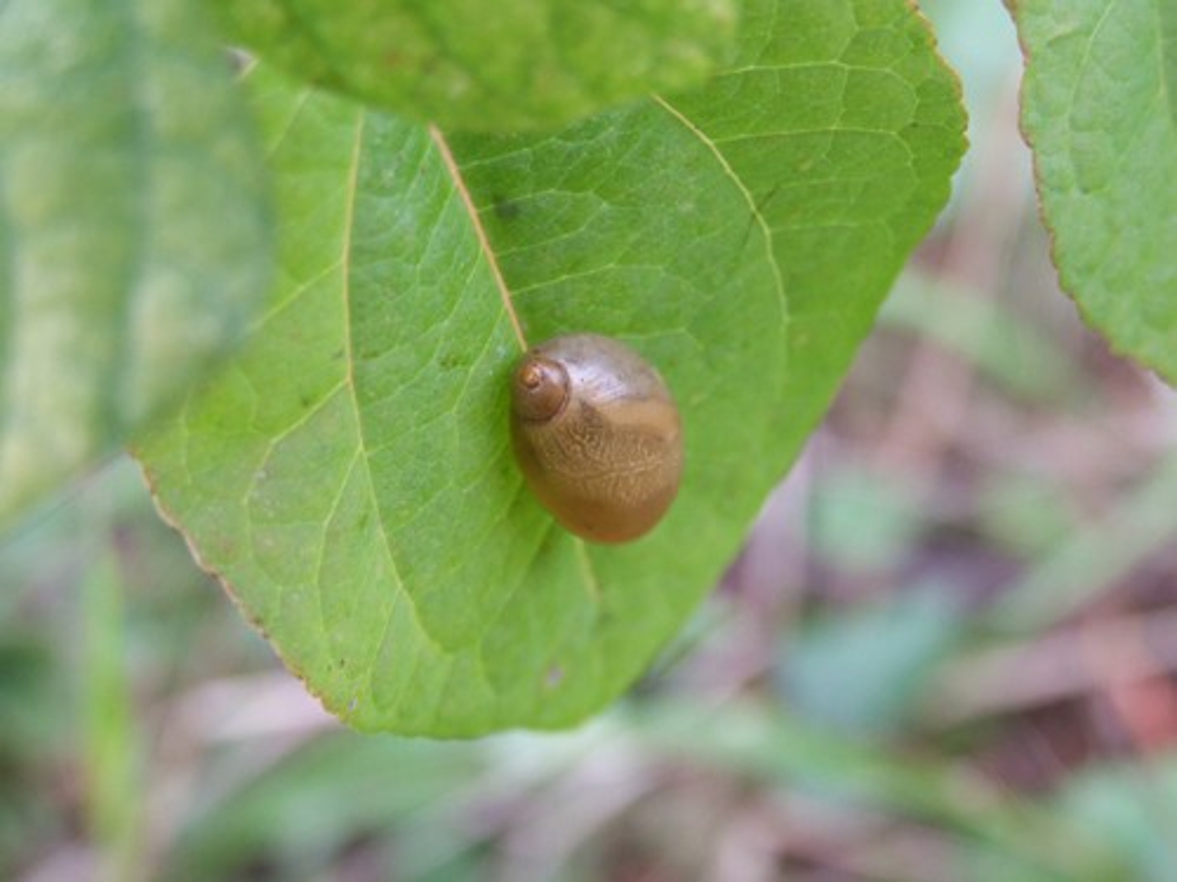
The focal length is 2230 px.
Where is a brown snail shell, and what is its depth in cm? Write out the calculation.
Position in the image: (596, 436)
Opposite edges: (556, 337), (636, 537)
Span in pixels = sqrt((636 - 556)^2 + (537 - 337)^2) = 215 px
True span ≈ 1.2 cm
Distance = focal length * true span / span in pixels = 2230 * 1.2 / 215 = 12.4 cm
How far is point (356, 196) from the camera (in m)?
0.109
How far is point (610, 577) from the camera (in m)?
0.131
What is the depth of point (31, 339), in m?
0.079
